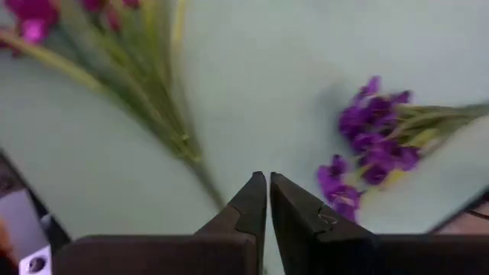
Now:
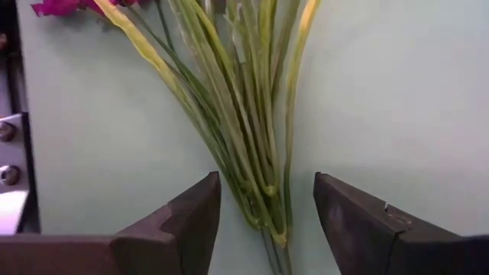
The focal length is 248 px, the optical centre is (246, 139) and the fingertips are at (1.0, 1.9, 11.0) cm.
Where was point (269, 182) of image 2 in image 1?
[181, 133]
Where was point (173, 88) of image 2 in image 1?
[103, 93]
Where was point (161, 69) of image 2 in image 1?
[90, 83]
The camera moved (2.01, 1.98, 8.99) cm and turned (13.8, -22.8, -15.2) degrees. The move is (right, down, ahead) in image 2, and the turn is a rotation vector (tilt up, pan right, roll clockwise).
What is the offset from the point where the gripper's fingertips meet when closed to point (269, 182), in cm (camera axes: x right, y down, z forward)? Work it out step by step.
Match in image 1: (181, 133)
Lens distortion: small, but there's too little parallax to triangulate reliably
Depth by eye ≈ 11.3 cm
Right of the camera = (x - centre x) · depth / focal length = (269 - 246) · 11.3 / 248 = 1.0 cm
Down from the camera = (y - centre y) · depth / focal length = (182 - 139) · 11.3 / 248 = 2.0 cm
Offset = (right, down, depth) - fingertips = (1.0, 2.0, 11.3) - (1.0, 1.9, 11.0) = (0.0, 0.1, 0.3) cm
Would the fingertips close on that exact spot? yes
